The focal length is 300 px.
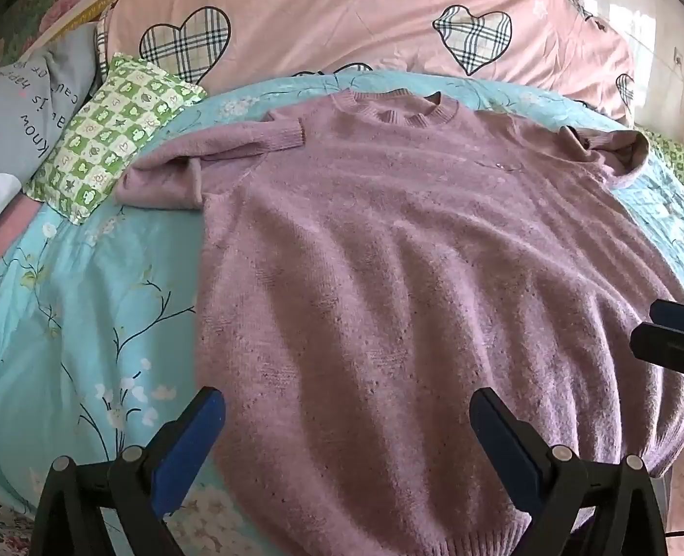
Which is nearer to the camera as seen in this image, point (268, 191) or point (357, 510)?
point (357, 510)

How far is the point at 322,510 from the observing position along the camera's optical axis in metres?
0.122

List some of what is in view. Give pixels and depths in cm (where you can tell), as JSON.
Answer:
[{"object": "mauve knitted sweater", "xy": [401, 278], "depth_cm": 21.9}, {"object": "grey printed pillow", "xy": [17, 116]}, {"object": "light blue floral bedspread", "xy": [76, 306]}, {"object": "green checked pillow", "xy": [110, 132]}]

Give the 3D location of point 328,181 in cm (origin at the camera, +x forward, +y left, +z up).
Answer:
(31.1, 1.5, 10.4)

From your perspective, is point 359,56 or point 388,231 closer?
point 388,231

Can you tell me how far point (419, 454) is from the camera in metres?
0.140

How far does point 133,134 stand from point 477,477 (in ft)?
2.181

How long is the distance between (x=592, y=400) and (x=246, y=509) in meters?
0.238

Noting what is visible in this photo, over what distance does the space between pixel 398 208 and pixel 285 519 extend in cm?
26.1

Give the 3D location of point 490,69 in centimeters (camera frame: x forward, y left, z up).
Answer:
(53.3, -35.0, 51.3)

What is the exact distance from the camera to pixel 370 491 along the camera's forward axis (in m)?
0.129

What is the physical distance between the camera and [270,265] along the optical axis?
9.19 inches

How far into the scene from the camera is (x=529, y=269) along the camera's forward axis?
0.217 meters

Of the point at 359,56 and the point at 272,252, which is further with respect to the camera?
the point at 359,56

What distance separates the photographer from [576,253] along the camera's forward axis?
24.1 centimetres

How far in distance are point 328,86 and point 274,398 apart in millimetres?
521

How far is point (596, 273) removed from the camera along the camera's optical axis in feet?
0.726

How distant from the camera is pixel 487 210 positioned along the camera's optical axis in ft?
0.890
